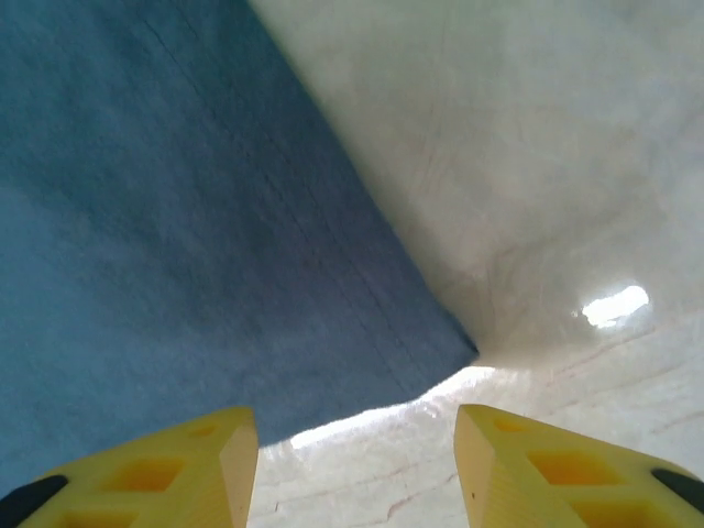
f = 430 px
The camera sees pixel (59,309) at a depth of 11.6 centimetres.
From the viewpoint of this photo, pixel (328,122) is 8.8 centimetres away.
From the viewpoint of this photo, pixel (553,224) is 8.9 centimetres away.
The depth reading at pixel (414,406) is 11.1 centimetres.
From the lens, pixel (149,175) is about 9.8 centimetres away.
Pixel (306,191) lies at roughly 9.4 centimetres from the camera.
